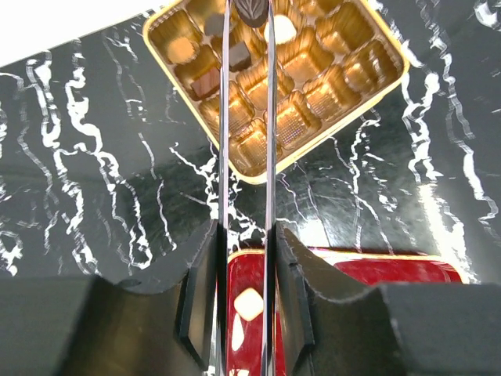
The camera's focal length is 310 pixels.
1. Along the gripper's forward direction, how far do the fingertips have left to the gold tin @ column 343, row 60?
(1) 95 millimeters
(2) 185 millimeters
2
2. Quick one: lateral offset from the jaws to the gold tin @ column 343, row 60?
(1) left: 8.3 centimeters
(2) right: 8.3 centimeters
2
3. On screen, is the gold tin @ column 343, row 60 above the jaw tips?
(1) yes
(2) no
1
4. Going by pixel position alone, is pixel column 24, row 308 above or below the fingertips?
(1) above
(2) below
2
